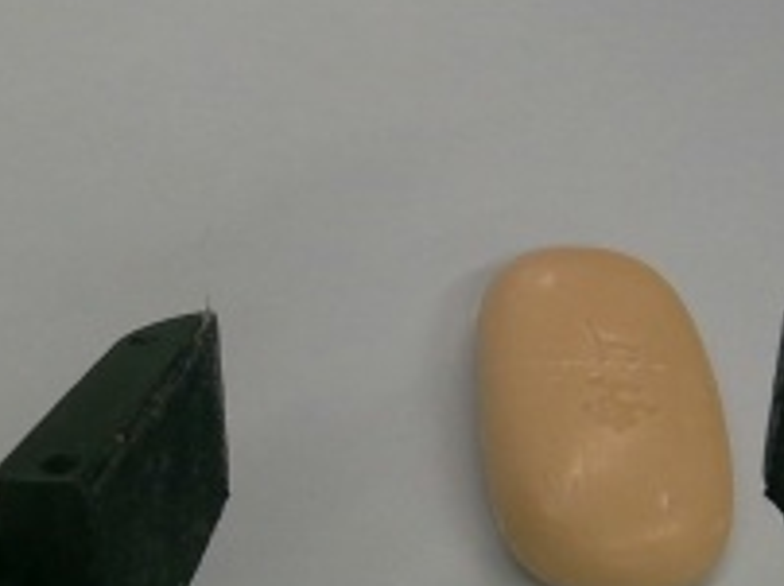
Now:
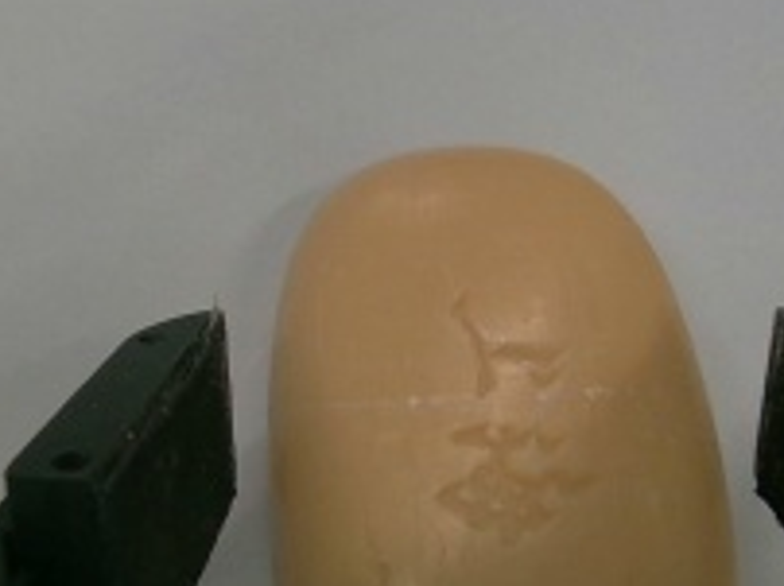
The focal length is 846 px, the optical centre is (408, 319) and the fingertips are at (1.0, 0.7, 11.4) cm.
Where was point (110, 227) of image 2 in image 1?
[349, 278]
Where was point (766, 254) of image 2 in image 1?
[764, 313]
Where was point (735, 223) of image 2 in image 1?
[742, 300]
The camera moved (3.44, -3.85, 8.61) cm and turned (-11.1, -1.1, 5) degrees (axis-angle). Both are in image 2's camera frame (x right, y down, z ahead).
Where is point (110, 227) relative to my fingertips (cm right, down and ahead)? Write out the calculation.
In image 1: (349, 278)
Lens distortion: small
With the camera's turn undone = (349, 278) rotated by (11.1, 1.1, -5) degrees = (353, 115)
Parallax in x = 353 − 110 = 243 px
Pixels from centre = 353 − 408 = -55 px
Depth = (focal length × move right − pixels from centre × move ahead) / parallax = (846 × 3.44 − (-55) × 8.61) / 243 = (2910.24 − (-473.55)) / 243 = 3383.79 / 243 = 13.9 cm
Right of the camera = (x − centre x) × depth / focal length = (110 − 408) × 13.9 / 846 = -4.9 cm
Down from the camera = (y − centre y) × depth / focal length = (227 − 319) × 13.9 / 846 = -1.5 cm
Offset = (right, down, depth) − fingertips = (-4.9, -1.5, 13.9) − (1.0, 0.7, 11.4) = (-5.9, -2.2, 2.5) cm
Between the fingers? no
